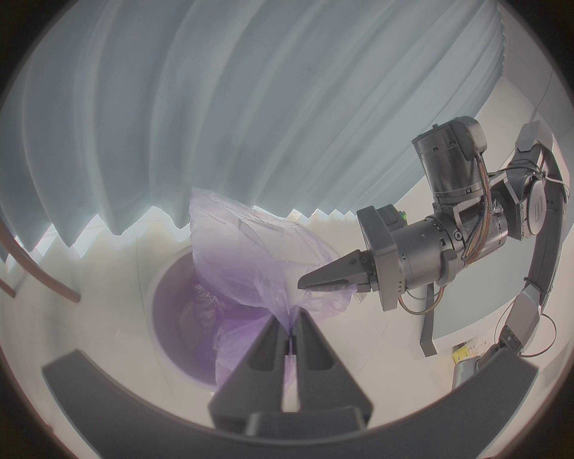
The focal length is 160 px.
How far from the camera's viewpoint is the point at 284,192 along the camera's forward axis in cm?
61.4

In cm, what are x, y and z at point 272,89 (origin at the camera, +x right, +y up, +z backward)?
(-3.7, 34.4, -29.7)

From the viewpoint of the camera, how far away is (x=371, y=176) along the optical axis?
0.800 metres

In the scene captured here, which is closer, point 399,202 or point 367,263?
point 367,263

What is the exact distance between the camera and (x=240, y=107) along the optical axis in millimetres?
307

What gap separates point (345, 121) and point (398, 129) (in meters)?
0.399

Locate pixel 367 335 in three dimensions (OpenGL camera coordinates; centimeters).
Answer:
(35.6, -46.8, -55.9)

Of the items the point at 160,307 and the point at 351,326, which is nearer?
the point at 160,307

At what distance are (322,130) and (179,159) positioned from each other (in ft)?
1.383

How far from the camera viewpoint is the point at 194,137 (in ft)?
0.803

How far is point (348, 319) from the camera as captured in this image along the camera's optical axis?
56.9cm

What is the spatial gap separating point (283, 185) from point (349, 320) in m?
0.622

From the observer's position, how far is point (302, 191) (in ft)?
1.995

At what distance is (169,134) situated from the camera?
25.1 cm

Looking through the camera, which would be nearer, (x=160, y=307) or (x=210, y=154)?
(x=160, y=307)

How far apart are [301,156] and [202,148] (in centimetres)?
32.9

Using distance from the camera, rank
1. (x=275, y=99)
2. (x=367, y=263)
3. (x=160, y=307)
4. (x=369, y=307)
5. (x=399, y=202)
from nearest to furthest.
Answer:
1. (x=367, y=263)
2. (x=160, y=307)
3. (x=275, y=99)
4. (x=369, y=307)
5. (x=399, y=202)

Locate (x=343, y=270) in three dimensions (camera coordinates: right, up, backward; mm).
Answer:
(52, -37, -137)

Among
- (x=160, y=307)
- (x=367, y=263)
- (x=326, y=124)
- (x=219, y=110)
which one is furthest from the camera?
(x=326, y=124)

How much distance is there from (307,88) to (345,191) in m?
0.633

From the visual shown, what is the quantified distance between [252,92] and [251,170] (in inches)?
8.43

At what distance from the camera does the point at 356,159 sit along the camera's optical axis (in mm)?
583

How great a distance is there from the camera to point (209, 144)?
31.2 centimetres
